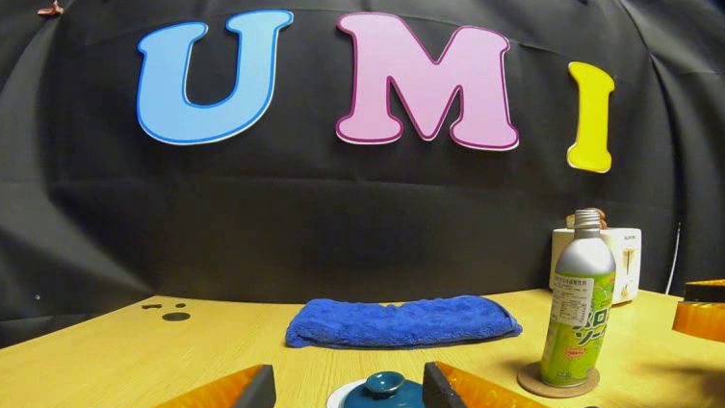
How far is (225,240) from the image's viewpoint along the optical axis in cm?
54.3

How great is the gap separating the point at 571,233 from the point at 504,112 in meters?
0.31

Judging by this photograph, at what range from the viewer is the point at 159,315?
446 millimetres

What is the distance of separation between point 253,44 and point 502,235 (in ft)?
2.18

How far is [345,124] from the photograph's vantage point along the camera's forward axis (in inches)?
21.08

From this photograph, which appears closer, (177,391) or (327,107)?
(177,391)

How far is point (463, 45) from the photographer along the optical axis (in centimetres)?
54.5

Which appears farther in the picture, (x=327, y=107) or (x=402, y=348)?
(x=327, y=107)

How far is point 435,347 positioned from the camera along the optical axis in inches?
13.75

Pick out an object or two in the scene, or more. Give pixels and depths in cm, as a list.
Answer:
- round coaster (572, 392): 18.2 cm
- folded blue towel (401, 321): 39.8 cm
- dark teal lid (384, 400): 15.6 cm
- table (99, 357): 23.3 cm

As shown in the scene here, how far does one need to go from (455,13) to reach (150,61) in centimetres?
68.3

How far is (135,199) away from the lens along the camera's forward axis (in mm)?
508

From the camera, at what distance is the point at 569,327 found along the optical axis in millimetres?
209

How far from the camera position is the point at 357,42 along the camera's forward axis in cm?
53.5

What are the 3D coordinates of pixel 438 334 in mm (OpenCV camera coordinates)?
(101, 188, 356)

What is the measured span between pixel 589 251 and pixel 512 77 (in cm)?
50.3

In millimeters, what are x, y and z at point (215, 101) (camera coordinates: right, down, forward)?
(-276, -230, 513)

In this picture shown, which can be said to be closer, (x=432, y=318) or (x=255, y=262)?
(x=432, y=318)
